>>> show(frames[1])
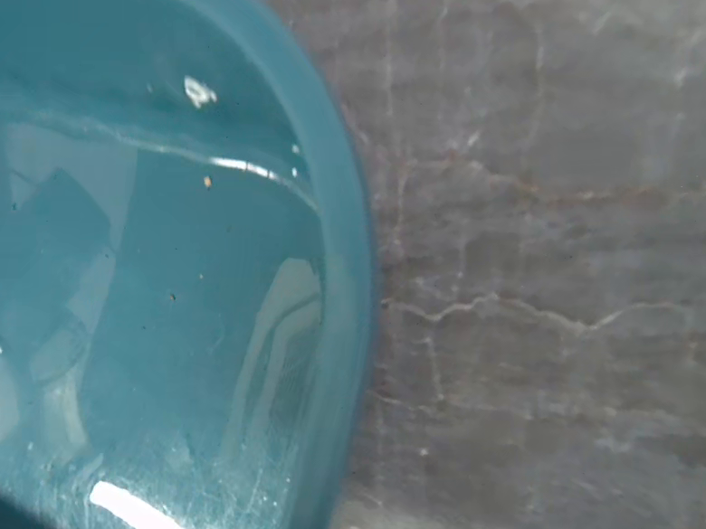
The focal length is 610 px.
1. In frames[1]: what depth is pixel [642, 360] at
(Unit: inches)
5 inches
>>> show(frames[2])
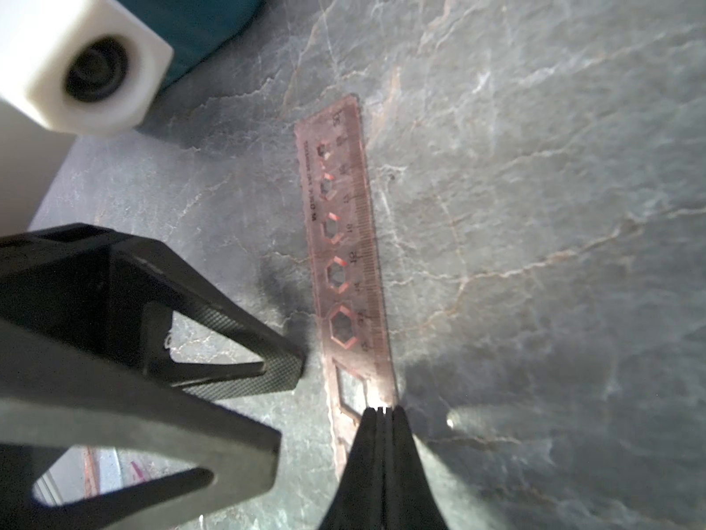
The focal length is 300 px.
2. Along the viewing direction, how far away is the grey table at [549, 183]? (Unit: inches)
3 inches
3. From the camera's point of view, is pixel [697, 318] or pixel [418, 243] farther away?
Pixel [418, 243]
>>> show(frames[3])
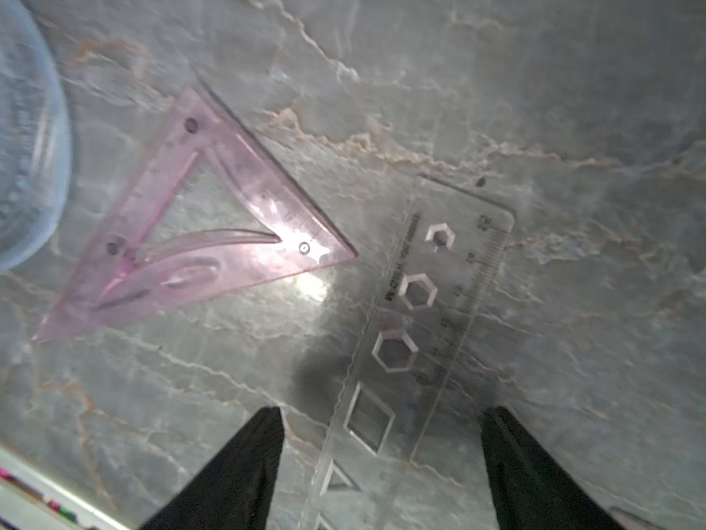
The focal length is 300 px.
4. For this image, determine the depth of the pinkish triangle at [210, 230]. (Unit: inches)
4 inches
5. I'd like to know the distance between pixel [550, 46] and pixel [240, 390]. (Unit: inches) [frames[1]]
4 inches
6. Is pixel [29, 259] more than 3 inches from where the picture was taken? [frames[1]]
Yes
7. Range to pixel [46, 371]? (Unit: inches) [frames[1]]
6 inches
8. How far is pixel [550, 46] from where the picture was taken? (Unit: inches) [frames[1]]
6 inches
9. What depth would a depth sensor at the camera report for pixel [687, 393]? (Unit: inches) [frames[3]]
3 inches
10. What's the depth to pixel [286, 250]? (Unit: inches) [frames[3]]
4 inches
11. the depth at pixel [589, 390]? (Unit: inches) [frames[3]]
4 inches
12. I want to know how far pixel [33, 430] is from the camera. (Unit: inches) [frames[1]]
6 inches
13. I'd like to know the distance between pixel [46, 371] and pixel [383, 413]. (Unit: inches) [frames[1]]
4 inches
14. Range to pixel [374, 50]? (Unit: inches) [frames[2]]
4 inches
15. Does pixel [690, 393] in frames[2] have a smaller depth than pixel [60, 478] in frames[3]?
Yes
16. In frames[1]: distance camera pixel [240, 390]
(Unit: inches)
6 inches
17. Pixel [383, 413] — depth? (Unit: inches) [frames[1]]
6 inches
